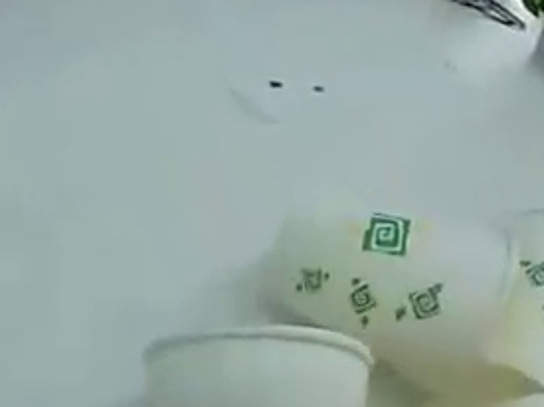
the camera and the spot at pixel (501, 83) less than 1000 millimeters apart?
yes
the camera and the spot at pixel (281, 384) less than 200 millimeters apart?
yes
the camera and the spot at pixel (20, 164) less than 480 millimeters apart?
yes
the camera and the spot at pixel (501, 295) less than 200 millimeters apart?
yes
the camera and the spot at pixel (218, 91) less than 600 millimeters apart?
yes
